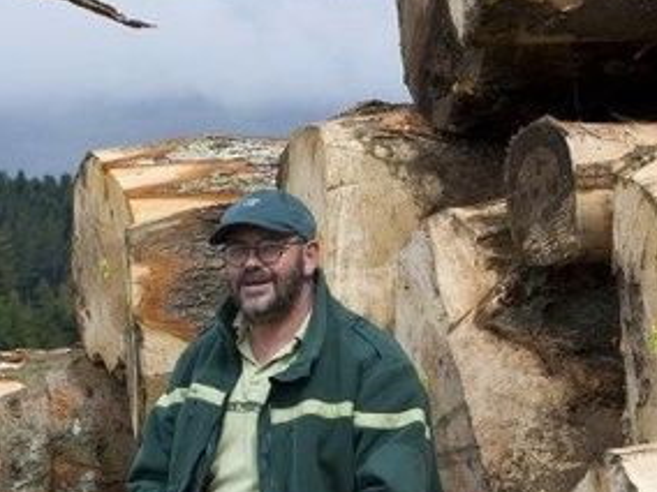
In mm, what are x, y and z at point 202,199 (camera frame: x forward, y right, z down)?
(7046, -341, -125)

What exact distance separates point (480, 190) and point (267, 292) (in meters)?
1.29

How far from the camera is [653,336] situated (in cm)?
519

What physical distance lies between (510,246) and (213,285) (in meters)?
1.29

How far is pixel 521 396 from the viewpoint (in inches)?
221

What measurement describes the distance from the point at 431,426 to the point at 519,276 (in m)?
0.39

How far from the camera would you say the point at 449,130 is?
639 cm

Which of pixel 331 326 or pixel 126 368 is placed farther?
pixel 126 368

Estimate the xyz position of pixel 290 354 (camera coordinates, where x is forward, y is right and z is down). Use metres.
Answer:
(5.25, -0.08, 0.22)

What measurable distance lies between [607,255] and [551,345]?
28cm

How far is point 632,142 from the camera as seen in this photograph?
548 cm

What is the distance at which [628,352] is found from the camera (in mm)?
5377

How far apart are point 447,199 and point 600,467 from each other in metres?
1.66

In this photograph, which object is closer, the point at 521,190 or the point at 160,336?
the point at 521,190

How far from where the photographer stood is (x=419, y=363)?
5885 millimetres

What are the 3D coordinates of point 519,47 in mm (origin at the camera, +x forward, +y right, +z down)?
(5975, 439, -458)

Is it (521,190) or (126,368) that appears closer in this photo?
(521,190)

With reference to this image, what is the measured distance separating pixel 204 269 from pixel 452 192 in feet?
2.71

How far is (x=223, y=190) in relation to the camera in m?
7.11

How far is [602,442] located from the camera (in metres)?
5.65

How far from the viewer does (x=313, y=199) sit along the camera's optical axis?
6.47 metres
